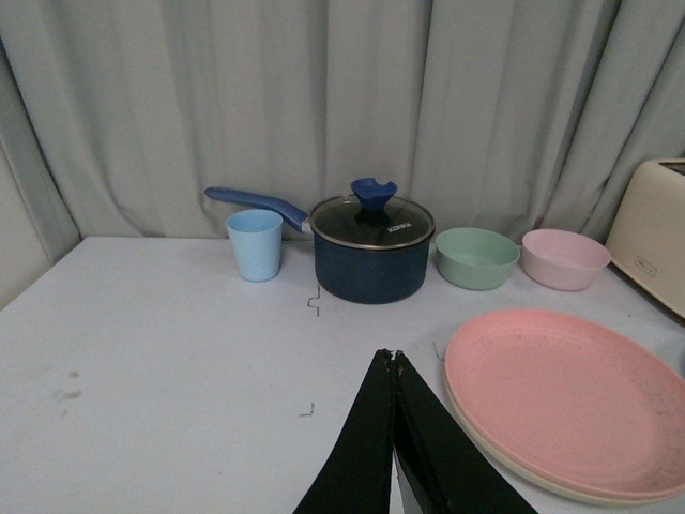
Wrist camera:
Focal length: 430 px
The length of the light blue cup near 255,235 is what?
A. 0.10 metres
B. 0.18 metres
A.

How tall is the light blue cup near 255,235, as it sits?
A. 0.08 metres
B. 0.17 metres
A.

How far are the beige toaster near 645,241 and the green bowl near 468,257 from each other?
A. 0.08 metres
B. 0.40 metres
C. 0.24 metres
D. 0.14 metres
C.

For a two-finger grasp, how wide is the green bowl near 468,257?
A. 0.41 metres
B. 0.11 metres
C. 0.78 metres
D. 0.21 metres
B.

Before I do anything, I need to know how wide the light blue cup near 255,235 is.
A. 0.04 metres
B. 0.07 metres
B.

